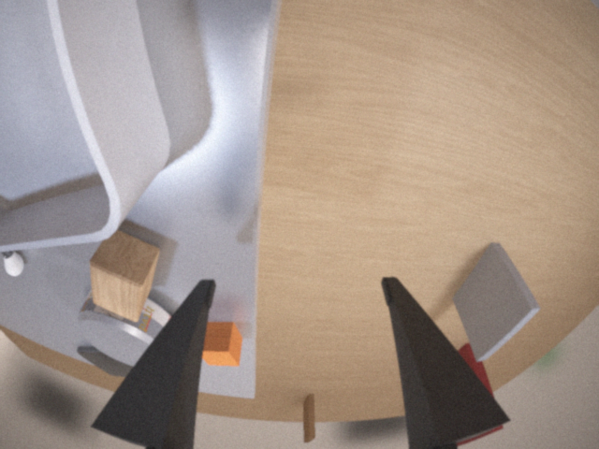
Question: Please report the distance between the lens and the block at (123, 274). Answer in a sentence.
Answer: The depth is 13cm.

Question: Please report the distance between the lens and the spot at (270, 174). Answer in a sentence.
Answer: The depth is 106cm.

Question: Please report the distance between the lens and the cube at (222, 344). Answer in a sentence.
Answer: The depth is 19cm.

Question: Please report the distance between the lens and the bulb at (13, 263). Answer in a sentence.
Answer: The depth is 15cm.

